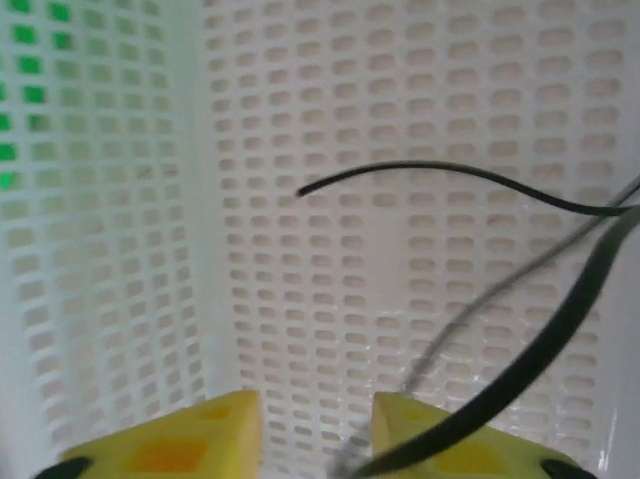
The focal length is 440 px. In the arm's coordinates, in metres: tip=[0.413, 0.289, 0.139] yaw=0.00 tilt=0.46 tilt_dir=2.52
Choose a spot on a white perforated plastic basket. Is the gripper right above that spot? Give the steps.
White perforated plastic basket: pixel (146, 272)
Where the gripper would land: (409, 286)
Error right in the picture ≈ -0.116 m
Error up in the picture ≈ 0.003 m
Picture right, in the arm's axes = (cos(yaw), sin(yaw)) = (cos(0.00), sin(0.00)) = (1.000, 0.000)
Picture up, in the arm's axes = (-sin(yaw), cos(yaw)) = (0.000, 1.000)
Move = error right × picture right + error up × picture up = -0.116 × (1.000, 0.000) + 0.003 × (0.000, 1.000) = (-0.116, 0.003) m
Goal = tip + move = (0.413, 0.289) + (-0.116, 0.003) = (0.297, 0.292) m
Distance to move = √((-0.116)² + 0.003²) = 0.116 m
Lined up (within 0.02 m)? 0.116 ≥ 0.02, so no
